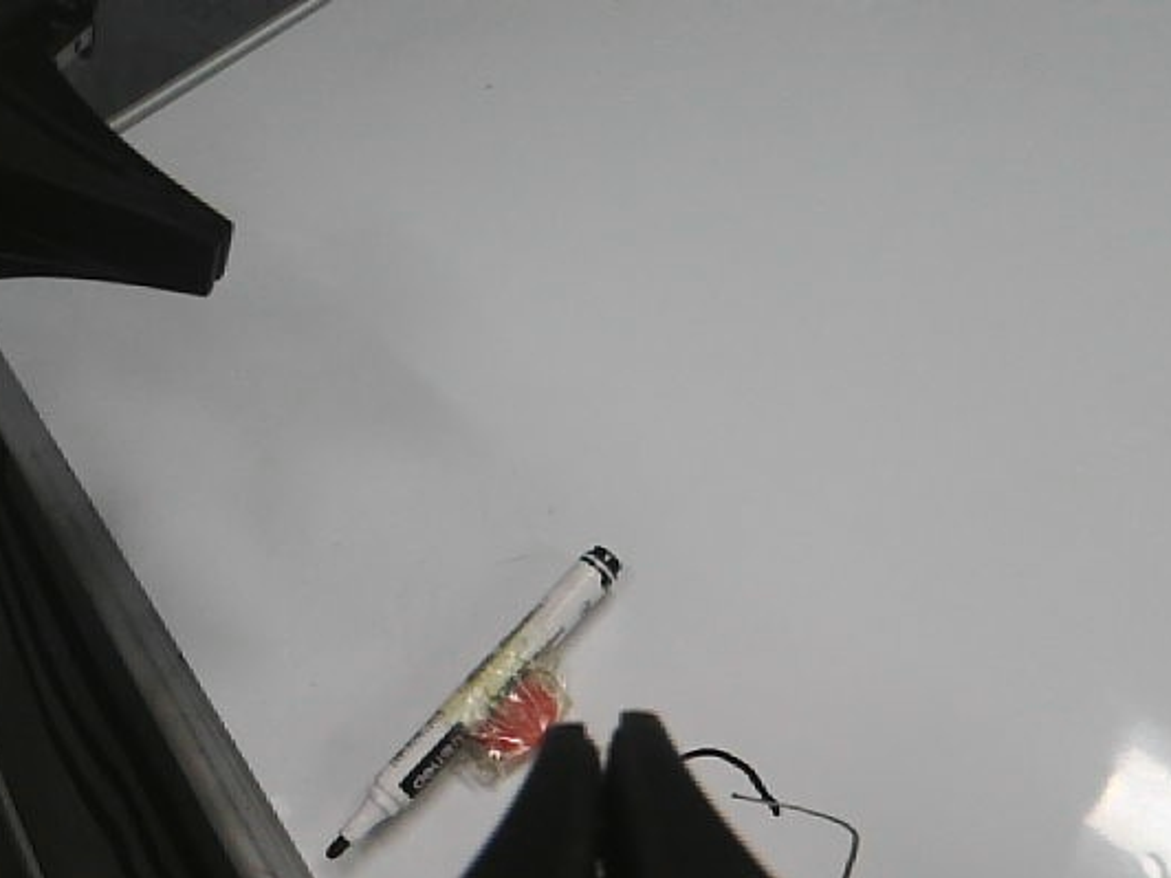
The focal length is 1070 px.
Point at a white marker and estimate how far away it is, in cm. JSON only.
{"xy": [573, 595], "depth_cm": 39.3}
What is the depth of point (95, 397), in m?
0.53
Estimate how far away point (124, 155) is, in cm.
28.7
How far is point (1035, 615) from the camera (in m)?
0.36
